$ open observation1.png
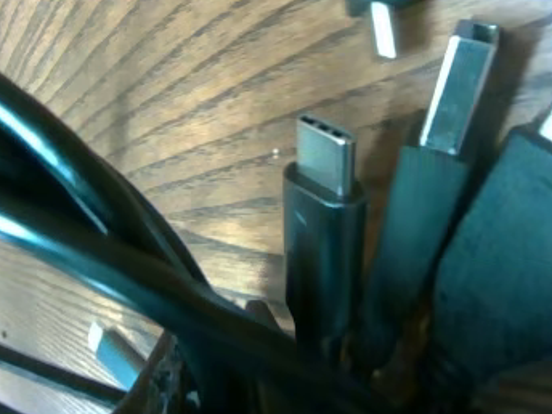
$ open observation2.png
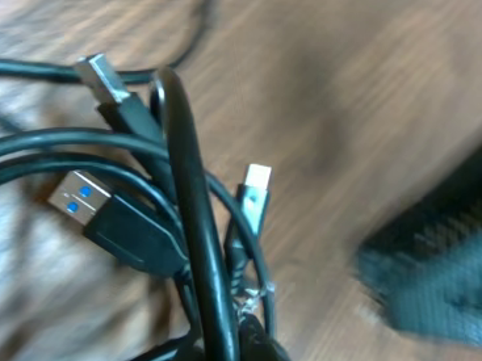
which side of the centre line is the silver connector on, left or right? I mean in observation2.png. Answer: left
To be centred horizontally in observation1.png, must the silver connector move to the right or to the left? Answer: left
